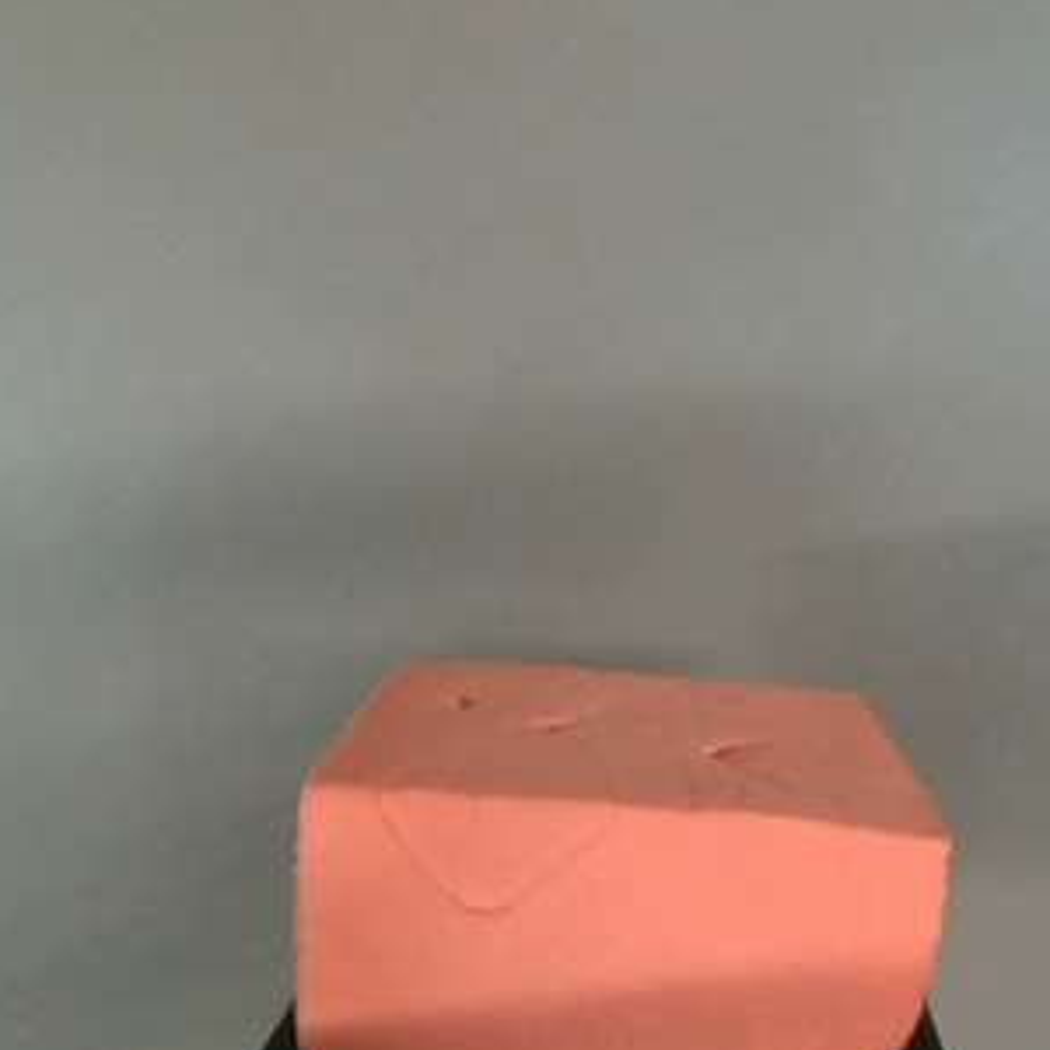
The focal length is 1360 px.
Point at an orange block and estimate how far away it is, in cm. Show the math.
Position in the image: (624, 911)
Opposite edges: (300, 1012), (908, 1034)
Size in the image = √((908 - 300)² + (1034 - 1012)²) = 608 px
True size ≈ 5.9 cm
Depth = focal length × true size / size in the image = 1360 × 5.9 / 608 = 13.2 cm
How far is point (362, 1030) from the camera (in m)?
0.125
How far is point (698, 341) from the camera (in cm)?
25.0
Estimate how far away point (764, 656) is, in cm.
25.8
